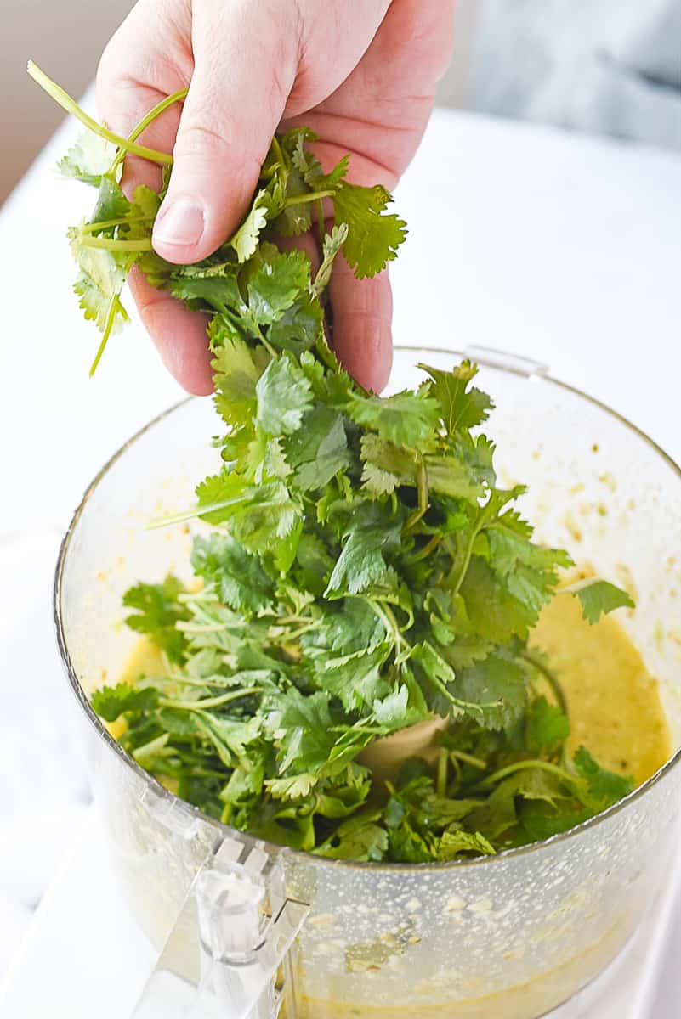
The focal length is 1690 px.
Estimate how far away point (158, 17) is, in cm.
54.8
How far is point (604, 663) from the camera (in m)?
0.628
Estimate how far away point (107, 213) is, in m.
0.471
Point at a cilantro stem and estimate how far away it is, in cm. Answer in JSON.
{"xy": [92, 121], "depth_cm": 46.9}
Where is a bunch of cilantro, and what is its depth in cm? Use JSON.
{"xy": [337, 556], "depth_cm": 50.7}
